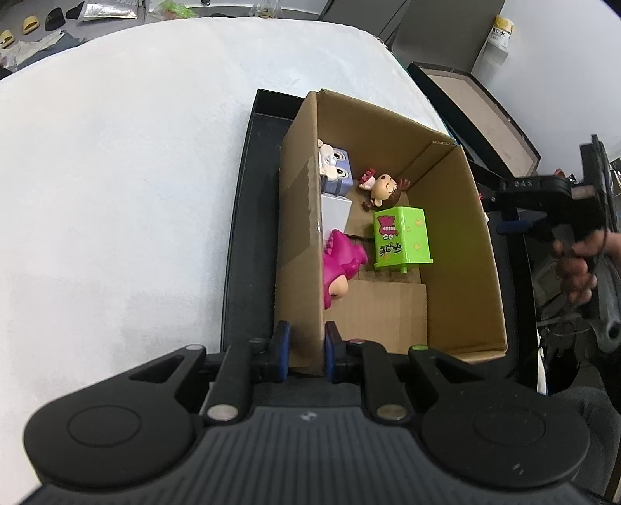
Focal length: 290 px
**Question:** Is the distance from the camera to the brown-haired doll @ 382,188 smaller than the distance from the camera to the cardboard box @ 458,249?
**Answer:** no

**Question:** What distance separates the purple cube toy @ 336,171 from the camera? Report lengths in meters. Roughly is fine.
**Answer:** ~0.24 m

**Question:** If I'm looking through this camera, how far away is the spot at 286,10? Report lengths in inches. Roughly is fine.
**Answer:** ~42 in

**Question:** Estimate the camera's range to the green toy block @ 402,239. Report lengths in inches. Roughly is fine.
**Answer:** ~9 in

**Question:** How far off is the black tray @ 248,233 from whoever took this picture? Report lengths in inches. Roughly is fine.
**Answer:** ~10 in

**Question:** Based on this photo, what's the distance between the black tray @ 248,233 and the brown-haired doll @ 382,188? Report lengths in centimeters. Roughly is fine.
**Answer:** ~14 cm

